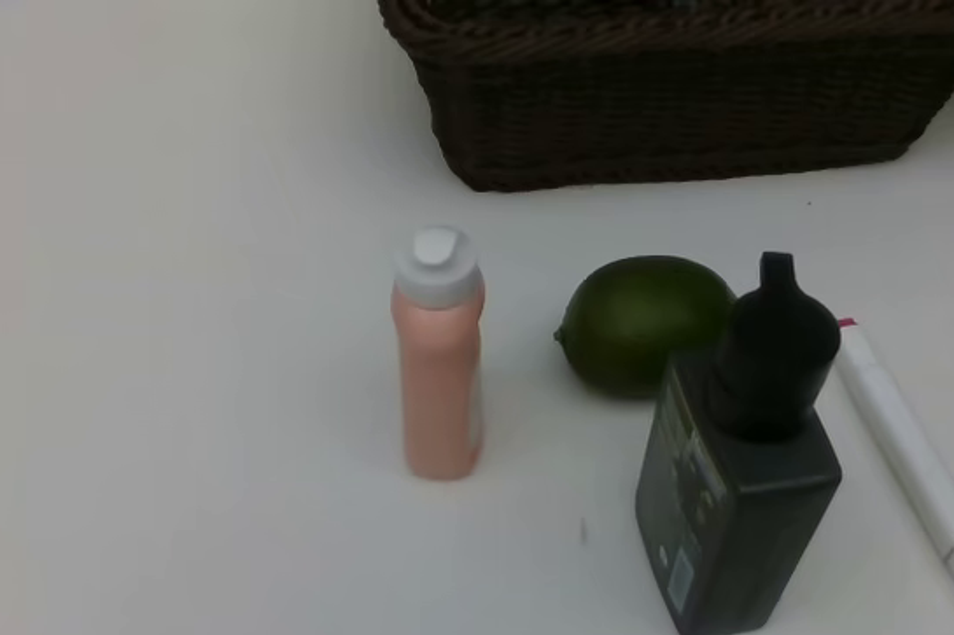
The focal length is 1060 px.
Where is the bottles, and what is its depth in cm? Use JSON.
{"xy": [440, 376], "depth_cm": 38.1}
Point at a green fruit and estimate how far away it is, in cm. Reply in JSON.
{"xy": [639, 324], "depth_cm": 43.1}
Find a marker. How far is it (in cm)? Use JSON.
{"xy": [930, 481], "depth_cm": 42.5}
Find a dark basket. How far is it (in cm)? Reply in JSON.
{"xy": [683, 88], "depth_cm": 48.8}
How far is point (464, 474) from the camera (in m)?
0.438
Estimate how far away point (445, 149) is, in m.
0.534
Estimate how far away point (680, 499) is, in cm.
35.4
